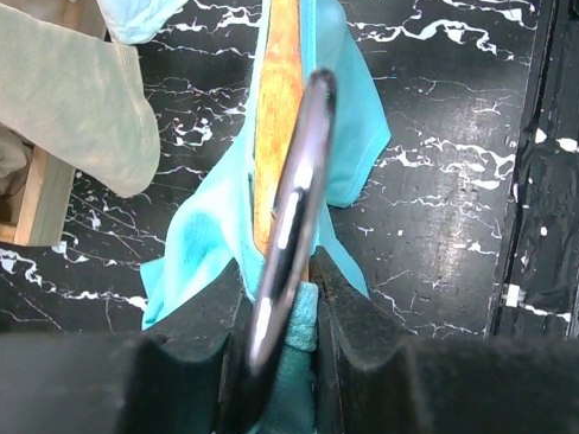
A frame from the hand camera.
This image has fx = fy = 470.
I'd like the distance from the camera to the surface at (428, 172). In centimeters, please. It's 46.4 centimeters away.
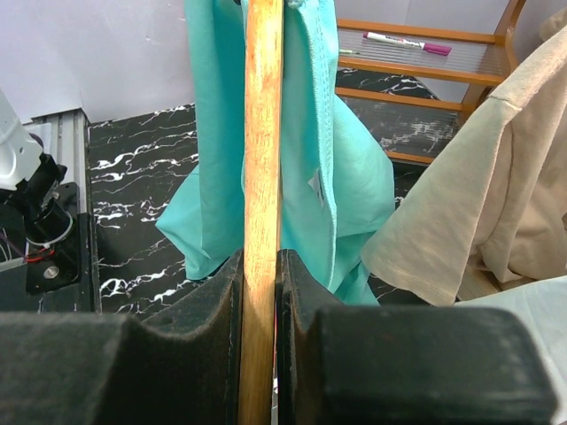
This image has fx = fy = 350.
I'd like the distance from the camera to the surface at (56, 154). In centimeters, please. It's 64.1 centimeters away.
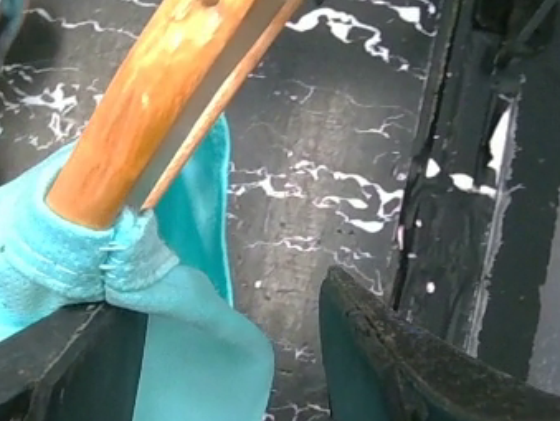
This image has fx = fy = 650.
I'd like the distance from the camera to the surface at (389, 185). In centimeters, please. It's 51.9 centimeters away.
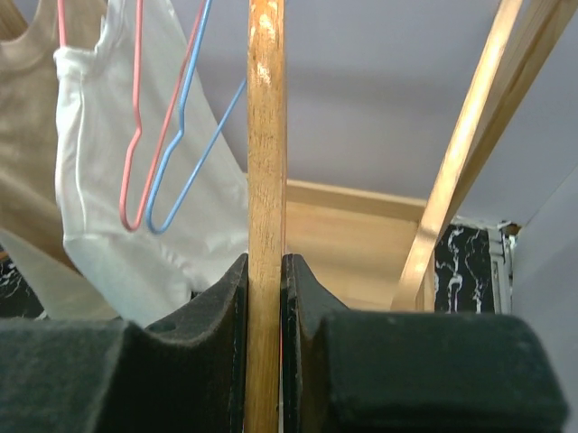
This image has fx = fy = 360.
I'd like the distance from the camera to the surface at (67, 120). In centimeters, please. It's 25.3 centimeters away.
